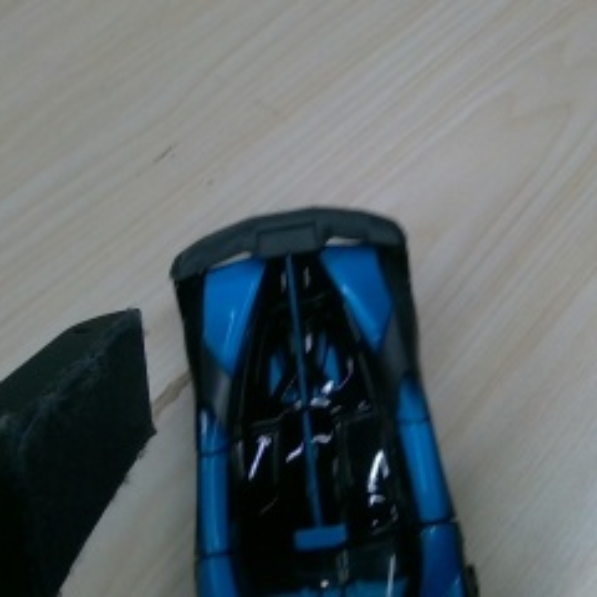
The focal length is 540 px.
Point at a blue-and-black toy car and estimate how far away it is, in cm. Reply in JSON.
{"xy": [312, 424], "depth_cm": 12.9}
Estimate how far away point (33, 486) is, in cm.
6.2
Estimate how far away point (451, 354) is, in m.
0.171
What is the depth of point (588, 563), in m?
0.142
